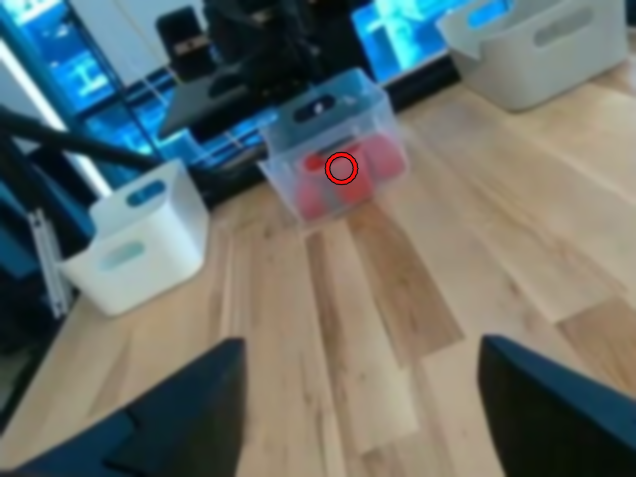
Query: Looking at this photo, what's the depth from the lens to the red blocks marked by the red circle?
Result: ~51.6 centimeters
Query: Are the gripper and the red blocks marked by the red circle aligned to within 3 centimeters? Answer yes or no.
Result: No
